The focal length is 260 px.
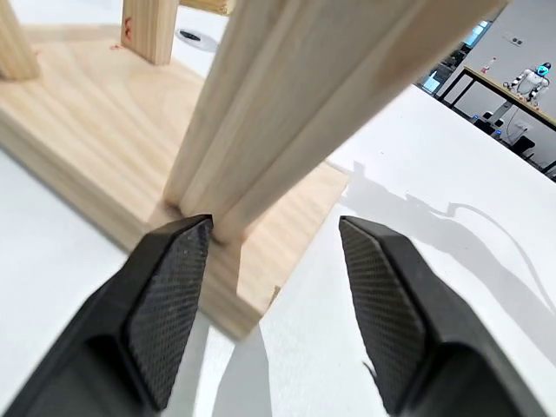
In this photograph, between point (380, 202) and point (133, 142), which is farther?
point (380, 202)

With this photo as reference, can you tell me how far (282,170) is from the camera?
85 mm

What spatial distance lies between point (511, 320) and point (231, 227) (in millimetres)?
241

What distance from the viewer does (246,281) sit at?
114 mm

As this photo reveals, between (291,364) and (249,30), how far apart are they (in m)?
0.12

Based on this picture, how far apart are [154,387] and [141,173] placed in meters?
0.10

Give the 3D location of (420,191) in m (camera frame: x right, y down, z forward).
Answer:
(0.167, -0.027, 0.304)

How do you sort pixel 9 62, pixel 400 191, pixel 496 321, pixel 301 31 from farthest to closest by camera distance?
pixel 400 191 → pixel 496 321 → pixel 9 62 → pixel 301 31

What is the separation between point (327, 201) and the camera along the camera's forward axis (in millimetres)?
177

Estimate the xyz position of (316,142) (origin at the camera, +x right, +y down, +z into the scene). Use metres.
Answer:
(0.012, -0.021, 0.076)

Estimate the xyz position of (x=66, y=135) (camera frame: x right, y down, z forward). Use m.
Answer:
(-0.103, -0.039, 0.129)

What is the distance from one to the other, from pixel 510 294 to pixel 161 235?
0.967 feet

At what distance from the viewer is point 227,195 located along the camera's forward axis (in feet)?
0.33

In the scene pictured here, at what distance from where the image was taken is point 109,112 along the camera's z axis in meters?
0.15

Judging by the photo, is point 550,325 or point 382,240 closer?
point 382,240

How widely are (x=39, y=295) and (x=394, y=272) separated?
127 millimetres

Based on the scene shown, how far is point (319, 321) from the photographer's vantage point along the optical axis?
13.6 centimetres

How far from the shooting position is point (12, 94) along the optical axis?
134 millimetres

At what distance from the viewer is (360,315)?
0.08 m

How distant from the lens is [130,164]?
0.437 ft

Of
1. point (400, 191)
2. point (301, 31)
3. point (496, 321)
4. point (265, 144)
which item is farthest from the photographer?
point (400, 191)

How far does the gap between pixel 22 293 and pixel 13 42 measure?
129 millimetres
